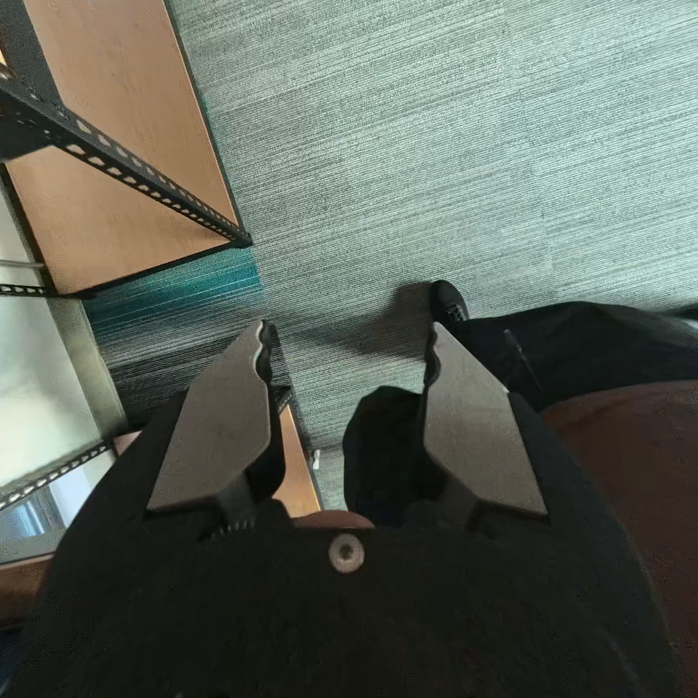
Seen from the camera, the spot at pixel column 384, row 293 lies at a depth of 37.8 inches.
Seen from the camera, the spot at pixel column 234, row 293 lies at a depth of 38.5 inches.
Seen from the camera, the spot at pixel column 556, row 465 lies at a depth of 2.7 inches.
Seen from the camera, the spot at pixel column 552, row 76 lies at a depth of 33.7 inches.
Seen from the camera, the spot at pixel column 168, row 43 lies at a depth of 31.5 inches.
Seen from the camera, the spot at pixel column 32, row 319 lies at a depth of 33.0 inches.
